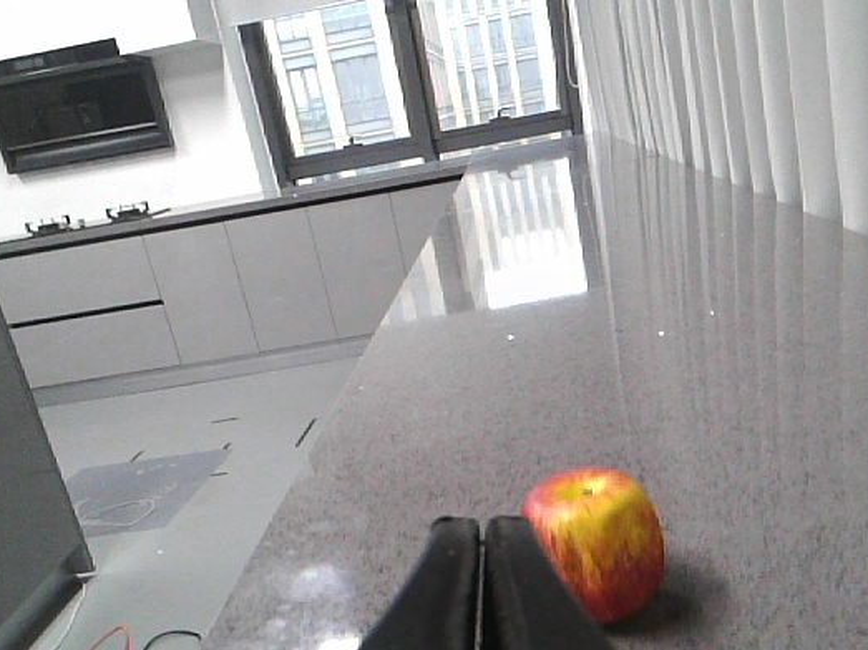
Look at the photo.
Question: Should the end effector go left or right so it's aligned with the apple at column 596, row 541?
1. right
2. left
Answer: 1

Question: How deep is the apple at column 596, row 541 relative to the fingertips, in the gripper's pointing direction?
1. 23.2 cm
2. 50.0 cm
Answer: 1

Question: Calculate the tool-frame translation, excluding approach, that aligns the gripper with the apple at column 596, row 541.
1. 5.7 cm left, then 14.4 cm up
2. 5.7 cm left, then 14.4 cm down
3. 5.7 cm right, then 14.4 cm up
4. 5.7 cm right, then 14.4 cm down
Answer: 4

